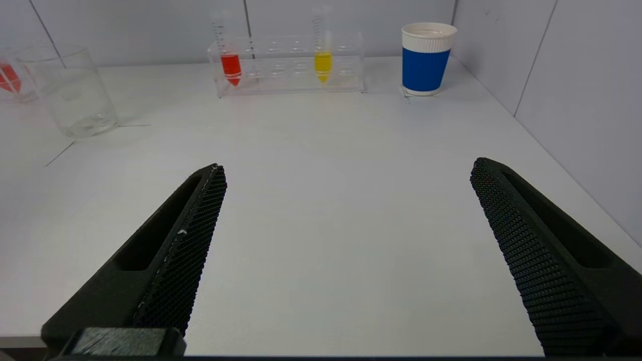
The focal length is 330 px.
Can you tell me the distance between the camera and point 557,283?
77 mm

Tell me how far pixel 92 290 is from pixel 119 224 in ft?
0.909

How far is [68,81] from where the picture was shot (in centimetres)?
40.1

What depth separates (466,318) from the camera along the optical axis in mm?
224

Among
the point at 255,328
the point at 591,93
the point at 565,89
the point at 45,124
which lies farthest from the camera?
the point at 45,124

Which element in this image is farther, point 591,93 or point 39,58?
point 39,58

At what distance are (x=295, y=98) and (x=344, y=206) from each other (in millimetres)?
260

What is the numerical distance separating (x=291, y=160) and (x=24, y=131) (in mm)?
402

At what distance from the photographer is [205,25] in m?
0.633

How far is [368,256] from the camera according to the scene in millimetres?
269

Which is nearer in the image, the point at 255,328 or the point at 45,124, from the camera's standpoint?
the point at 255,328

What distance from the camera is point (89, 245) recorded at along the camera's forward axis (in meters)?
0.288

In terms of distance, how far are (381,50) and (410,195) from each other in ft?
1.457

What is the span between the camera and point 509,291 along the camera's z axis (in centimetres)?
23.8

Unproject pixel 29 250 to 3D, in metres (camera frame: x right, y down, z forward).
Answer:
(-0.259, 0.058, 0.286)

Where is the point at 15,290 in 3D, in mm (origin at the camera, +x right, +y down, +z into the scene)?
(-242, 83, 254)

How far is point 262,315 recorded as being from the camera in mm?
231

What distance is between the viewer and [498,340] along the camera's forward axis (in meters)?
0.211

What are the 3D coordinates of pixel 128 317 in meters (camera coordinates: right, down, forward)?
(-0.039, 0.027, 0.065)

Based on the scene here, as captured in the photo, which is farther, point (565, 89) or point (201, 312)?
point (565, 89)

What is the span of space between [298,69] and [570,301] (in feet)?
1.941

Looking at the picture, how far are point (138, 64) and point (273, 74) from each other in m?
0.315

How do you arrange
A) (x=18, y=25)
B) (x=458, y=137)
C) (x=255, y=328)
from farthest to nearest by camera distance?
(x=18, y=25), (x=458, y=137), (x=255, y=328)
